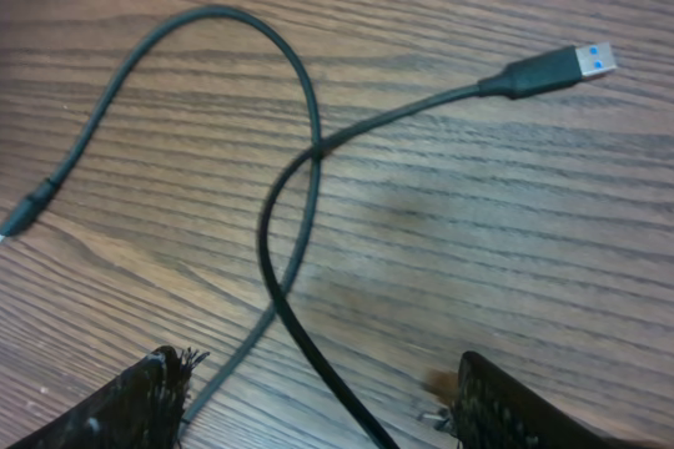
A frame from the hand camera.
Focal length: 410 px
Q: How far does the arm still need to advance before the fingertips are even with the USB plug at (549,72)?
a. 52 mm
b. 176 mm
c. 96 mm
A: c.
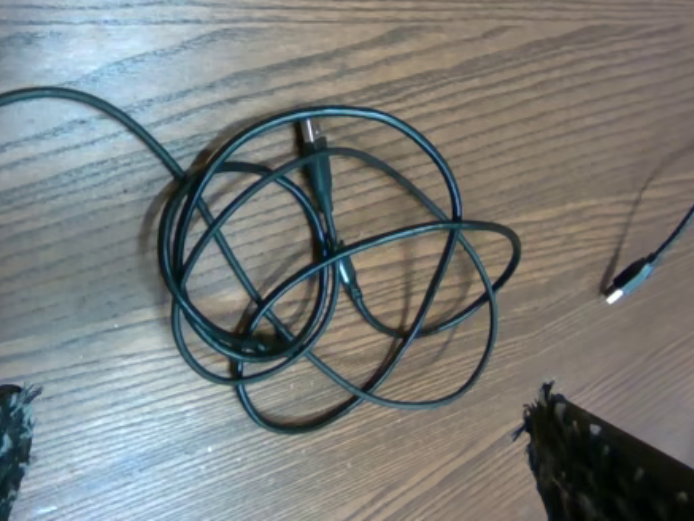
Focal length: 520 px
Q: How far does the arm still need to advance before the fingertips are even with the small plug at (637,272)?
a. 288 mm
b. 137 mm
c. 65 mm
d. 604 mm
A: a.
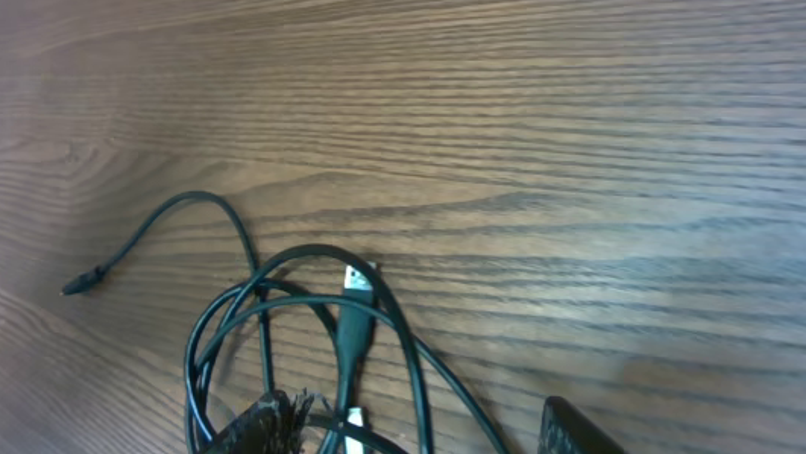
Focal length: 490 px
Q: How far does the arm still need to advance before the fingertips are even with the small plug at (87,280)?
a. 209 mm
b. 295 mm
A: a.
